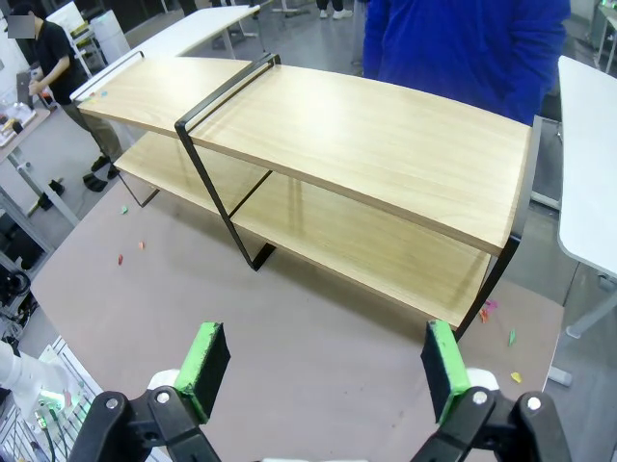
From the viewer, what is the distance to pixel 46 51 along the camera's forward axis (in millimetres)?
1534

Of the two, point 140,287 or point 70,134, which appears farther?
point 70,134

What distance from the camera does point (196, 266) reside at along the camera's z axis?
0.727m

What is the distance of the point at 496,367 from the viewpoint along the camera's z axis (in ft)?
1.642

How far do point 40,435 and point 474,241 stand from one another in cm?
107.9

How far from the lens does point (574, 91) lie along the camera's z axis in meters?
0.915

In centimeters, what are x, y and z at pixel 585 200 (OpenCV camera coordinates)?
(67.1, -8.9, 65.2)

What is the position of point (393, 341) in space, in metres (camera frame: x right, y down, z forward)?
(0.146, 0.179, 0.570)

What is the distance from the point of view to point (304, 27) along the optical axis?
3.480 meters

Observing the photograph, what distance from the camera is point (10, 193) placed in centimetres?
273.7

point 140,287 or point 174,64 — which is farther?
point 140,287

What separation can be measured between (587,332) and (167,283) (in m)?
1.522

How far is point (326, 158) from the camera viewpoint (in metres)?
0.361

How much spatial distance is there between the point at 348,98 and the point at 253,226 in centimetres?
25.2

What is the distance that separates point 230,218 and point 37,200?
3.065 meters

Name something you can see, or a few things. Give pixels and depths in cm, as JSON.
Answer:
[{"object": "shelves", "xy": [357, 135], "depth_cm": 37.8}]

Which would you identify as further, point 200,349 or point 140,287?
point 140,287

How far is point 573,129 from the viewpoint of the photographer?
799mm
